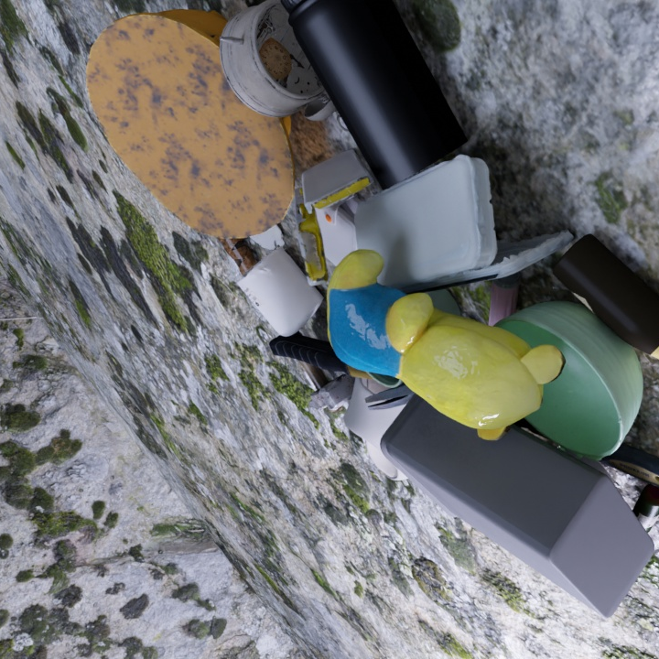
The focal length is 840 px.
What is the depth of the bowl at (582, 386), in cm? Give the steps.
Endpoints: (569, 302), (570, 451)
Real span ≈ 13.1 cm
Apparent span = √((570 - 569)² + (451 - 302)²) = 149 px
Depth = focal length · real span / apparent span = 840 · 13.1 / 149 = 73.9 cm
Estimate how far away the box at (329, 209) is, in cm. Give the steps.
Endpoints: (315, 165), (324, 281)
Real span ≈ 11.1 cm
Apparent span = √((324 - 315)² + (281 - 165)²) = 116 px
Depth = focal length · real span / apparent span = 840 · 11.1 / 116 = 80.4 cm
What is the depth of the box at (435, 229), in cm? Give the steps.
Endpoints: (355, 221), (494, 221)
Real span ≈ 12.7 cm
Apparent span = 494 - 355 = 139 px
Depth = focal length · real span / apparent span = 840 · 12.7 / 139 = 76.7 cm
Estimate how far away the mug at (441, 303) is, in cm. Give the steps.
Endpoints: (452, 293), (376, 382)
Real span ≈ 12.3 cm
Apparent span = √((452 - 376)² + (382 - 293)²) = 117 px
Depth = focal length · real span / apparent span = 840 · 12.3 / 117 = 88.3 cm
